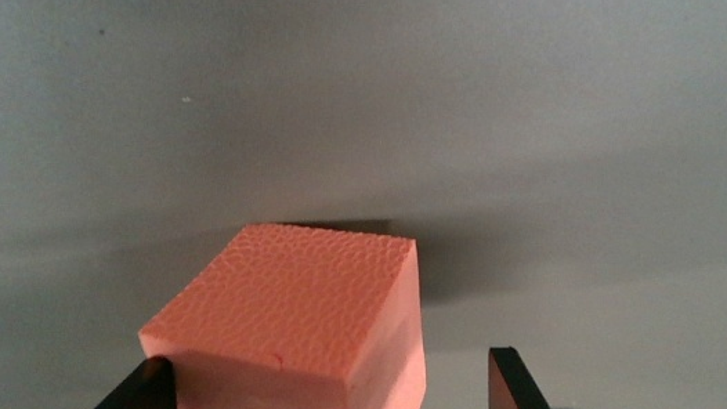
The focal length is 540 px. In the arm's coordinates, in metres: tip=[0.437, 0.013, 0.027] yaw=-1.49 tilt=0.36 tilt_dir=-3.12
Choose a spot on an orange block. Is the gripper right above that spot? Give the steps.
Orange block: at (295, 296)
Going straight down, the gripper lands at: (333, 359)
Gap right in the image ≈ -0.010 m
Gap up in the image ≈ 0.025 m
Image right, in the arm's axes = (cos(yaw), sin(yaw)) = (cos(-1.49), sin(-1.49)) = (0.081, -0.997)
Image up, in the arm's axes = (-sin(yaw), cos(yaw)) = (0.997, 0.081)
Move = gap right × image right + gap up × image up = -0.010 × (0.081, -0.997) + 0.025 × (0.997, 0.081) = (0.024, 0.012) m
Target = tip + move = (0.437, 0.013) + (0.024, 0.012) = (0.461, 0.025) m
Length of the move = √(0.024² + 0.012²) = 0.027 m
Lined up (within 0.02 m)? 0.027 ≥ 0.02, so no
